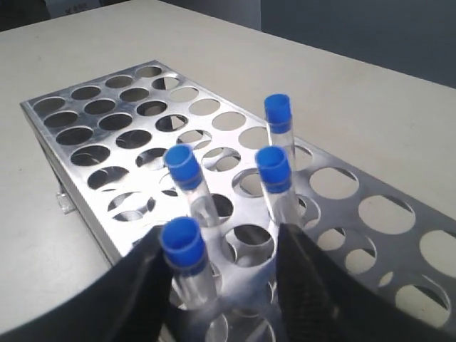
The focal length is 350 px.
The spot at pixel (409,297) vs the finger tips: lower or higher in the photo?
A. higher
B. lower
B. lower
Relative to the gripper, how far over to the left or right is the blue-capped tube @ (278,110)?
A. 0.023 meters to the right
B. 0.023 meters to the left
A. 0.023 meters to the right
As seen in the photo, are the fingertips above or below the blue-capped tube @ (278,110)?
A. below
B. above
A. below
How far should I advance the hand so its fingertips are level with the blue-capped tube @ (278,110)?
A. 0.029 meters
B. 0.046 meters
B. 0.046 meters
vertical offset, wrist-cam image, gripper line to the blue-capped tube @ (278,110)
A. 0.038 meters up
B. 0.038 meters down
A. 0.038 meters up
